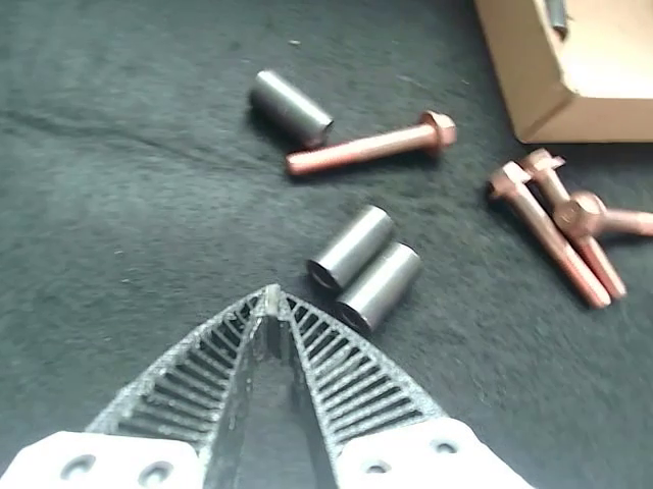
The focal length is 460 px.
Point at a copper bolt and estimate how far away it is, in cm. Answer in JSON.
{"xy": [508, 180], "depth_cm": 19.9}
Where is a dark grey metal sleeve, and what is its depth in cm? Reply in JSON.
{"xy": [334, 269], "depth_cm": 16.4}
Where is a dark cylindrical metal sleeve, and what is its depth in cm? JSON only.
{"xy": [378, 290], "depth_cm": 16.6}
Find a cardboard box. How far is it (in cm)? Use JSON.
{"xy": [595, 75], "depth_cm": 24.7}
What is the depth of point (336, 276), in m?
0.16
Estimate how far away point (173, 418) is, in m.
0.08
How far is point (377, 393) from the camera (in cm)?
9.0
